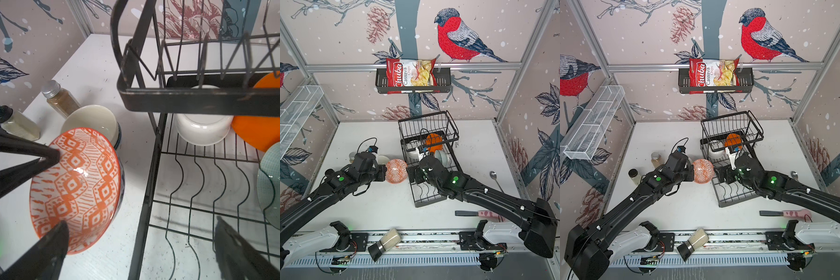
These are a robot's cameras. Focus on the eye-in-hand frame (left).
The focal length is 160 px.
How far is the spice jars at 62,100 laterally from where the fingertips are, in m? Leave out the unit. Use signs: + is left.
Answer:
0.189
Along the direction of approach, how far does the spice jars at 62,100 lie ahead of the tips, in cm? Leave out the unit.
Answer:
31.9
